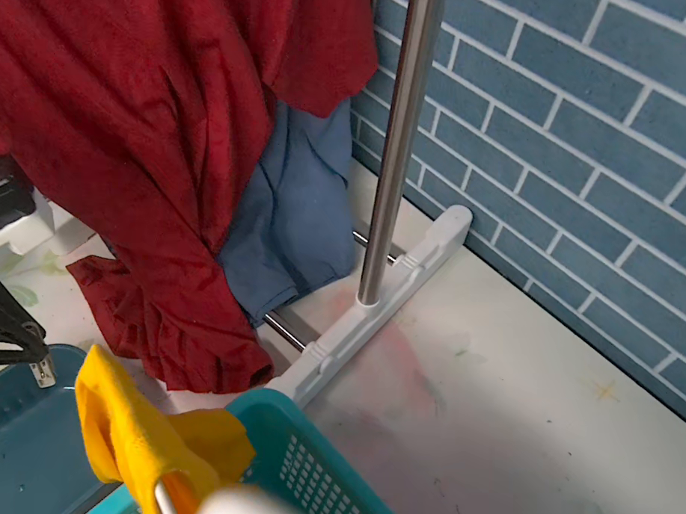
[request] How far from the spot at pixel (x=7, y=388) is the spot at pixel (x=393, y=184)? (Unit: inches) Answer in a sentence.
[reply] The segment joining the spot at pixel (x=393, y=184) and the spot at pixel (x=7, y=388) has a length of 16.6 inches.
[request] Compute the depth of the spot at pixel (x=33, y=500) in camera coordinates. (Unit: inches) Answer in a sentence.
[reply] Measured from the camera, the spot at pixel (x=33, y=500) is 17.0 inches away.
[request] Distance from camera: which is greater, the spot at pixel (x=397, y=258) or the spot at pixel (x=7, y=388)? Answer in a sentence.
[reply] Between the spot at pixel (x=7, y=388) and the spot at pixel (x=397, y=258), the one that lies farther from the camera is the spot at pixel (x=397, y=258).
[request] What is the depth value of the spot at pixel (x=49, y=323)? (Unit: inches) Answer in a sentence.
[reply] Along the camera's viewing axis, the spot at pixel (x=49, y=323) is 21.8 inches out.
